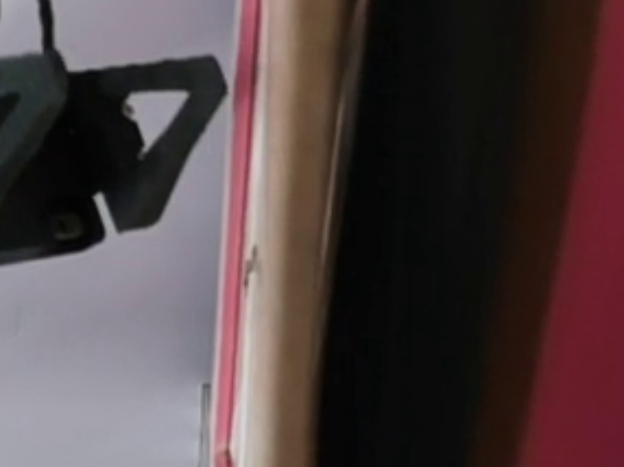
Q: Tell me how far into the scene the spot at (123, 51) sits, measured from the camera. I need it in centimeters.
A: ~69.4 centimeters
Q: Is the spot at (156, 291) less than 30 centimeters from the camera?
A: no
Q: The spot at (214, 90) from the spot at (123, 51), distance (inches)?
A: ~12.6 inches
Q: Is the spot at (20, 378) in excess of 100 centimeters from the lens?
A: no
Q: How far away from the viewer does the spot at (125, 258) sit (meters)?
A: ~0.750 meters
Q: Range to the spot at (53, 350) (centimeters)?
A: ~77.4 centimeters
